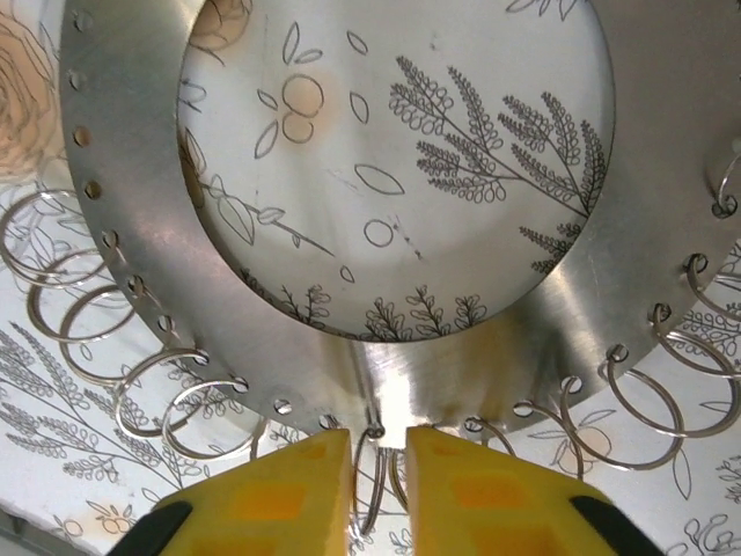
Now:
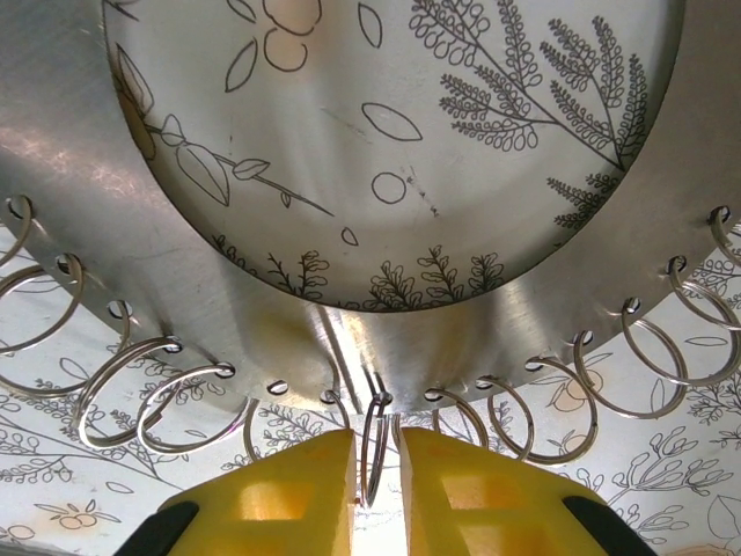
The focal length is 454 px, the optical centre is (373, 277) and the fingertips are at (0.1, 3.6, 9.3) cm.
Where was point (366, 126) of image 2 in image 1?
[358, 183]
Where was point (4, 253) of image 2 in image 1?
[87, 273]
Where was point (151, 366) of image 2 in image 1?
[186, 379]
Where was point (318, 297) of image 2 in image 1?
[322, 327]
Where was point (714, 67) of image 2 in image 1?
[659, 128]
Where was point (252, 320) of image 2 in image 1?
[265, 341]
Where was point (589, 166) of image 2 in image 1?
[558, 216]
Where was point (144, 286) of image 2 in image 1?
[185, 306]
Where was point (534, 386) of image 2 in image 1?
[533, 439]
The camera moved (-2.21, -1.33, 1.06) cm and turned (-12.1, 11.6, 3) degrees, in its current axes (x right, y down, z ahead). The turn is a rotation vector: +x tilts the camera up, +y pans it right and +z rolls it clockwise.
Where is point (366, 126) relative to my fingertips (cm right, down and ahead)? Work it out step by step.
In image 1: (358, 183)
Lens distortion: small
Without the rotation = (358, 183) rotated by (12.1, -11.6, -3) degrees = (251, 75)
Parallax in x = 251 − 366 = -115 px
Pixels from centre = 251 − 373 = -122 px
Depth = (focal length × move right − pixels from centre × move ahead) / parallax = (454 × (-2.21) − (-122) × 1.06) / (-115) = (-1003.34 − (-129.32)) / (-115) = -874.02 / (-115) = 7.6 cm
Right of the camera = (x − centre x) × depth / focal length = (366 − 373) × 7.6 / 454 = -0.1 cm
Down from the camera = (y − centre y) × depth / focal length = (126 − 277) × 7.6 / 454 = -2.5 cm
From the fingertips = (right, down, depth) − fingertips = (-0.1, -2.5, 7.6) − (0.1, 3.6, 9.3) = (-0.2, -6.1, -1.7) cm
Is that point where the fingertips would close? no
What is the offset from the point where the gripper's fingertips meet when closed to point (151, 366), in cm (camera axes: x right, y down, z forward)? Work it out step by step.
In image 1: (186, 379)
Lens distortion: small
Without the rotation = (186, 379) rotated by (12.1, -11.6, -3) degrees = (78, 300)
Parallax in x = 78 − 151 = -73 px
Pixels from centre = 78 − 373 = -295 px
Depth = (focal length × move right − pixels from centre × move ahead) / parallax = (454 × (-2.21) − (-295) × 1.06) / (-73) = (-1003.34 − (-312.7)) / (-73) = -690.64 / (-73) = 9.5 cm
Right of the camera = (x − centre x) × depth / focal length = (151 − 373) × 9.5 / 454 = -4.6 cm
Down from the camera = (y − centre y) × depth / focal length = (366 − 277) × 9.5 / 454 = 1.9 cm
From the fingertips = (right, down, depth) − fingertips = (-4.6, 1.9, 9.5) − (0.1, 3.6, 9.3) = (-4.7, -1.7, 0.2) cm
Is that point where the fingertips would close? maybe
